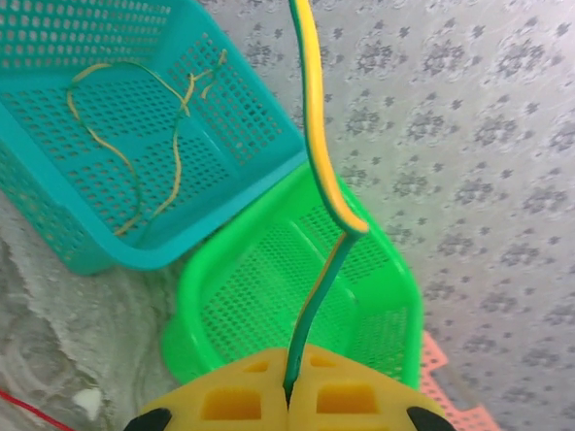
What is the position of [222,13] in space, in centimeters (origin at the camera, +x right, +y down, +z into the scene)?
(-9.6, -30.1, 56.5)

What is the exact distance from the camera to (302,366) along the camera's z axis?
78mm

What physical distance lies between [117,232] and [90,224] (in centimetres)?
13.3

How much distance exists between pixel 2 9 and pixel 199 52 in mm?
239

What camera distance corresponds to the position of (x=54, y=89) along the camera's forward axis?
1.254 ft

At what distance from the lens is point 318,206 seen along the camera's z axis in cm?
56.1

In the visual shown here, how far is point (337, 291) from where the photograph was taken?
1.856 ft

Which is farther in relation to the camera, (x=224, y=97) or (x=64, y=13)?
(x=224, y=97)

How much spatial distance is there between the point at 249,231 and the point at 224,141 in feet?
0.719

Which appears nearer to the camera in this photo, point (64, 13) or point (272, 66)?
point (64, 13)

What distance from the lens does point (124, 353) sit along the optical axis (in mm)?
299

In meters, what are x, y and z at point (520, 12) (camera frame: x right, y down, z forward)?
(0.271, -0.237, 0.445)

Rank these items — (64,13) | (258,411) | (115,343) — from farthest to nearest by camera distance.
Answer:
(64,13), (115,343), (258,411)

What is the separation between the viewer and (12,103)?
1.116 ft

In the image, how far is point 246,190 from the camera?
1.147ft

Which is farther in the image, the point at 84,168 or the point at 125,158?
the point at 125,158

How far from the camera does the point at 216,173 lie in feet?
1.656

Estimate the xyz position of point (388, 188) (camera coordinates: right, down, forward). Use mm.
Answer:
(153, -40, 576)

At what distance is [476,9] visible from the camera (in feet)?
1.502

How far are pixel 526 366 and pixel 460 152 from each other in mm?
371

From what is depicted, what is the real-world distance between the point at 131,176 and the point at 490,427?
0.587 meters

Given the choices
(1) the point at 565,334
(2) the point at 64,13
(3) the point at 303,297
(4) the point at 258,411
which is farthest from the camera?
(1) the point at 565,334

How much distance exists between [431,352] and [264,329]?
0.262 m
